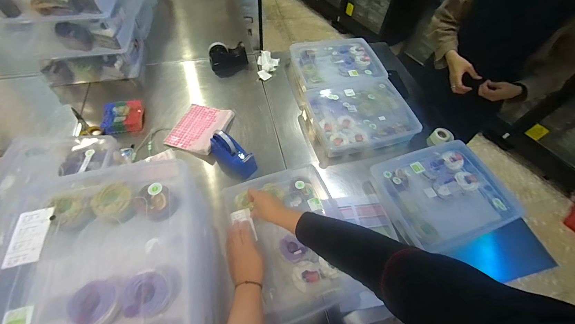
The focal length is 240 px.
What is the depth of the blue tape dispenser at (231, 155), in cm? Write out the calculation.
Edge pixels: (210, 139), (252, 174)
Physical size ≈ 17.8 cm
Size in pixels = √((252 - 210)² + (174 - 139)²) = 55 px
Depth = focal length · physical size / size in pixels = 240 · 17.8 / 55 = 77.7 cm
